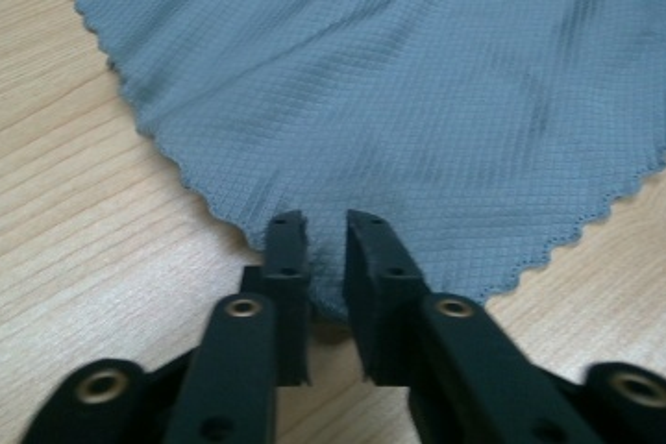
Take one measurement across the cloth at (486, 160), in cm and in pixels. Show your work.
Real span: about 14.4 cm
Edges: (174, 160), (665, 160)
Apparent span = 665 - 174 = 491 px
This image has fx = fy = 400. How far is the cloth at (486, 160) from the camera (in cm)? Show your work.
Depth = focal length * real span / apparent span = 400 * 14.4 / 491 = 11.7 cm
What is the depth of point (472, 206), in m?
0.108
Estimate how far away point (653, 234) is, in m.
0.118
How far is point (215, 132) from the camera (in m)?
0.120
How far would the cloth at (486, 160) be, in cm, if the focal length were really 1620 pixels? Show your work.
Depth = focal length * real span / apparent span = 1620 * 14.4 / 491 = 47.5 cm
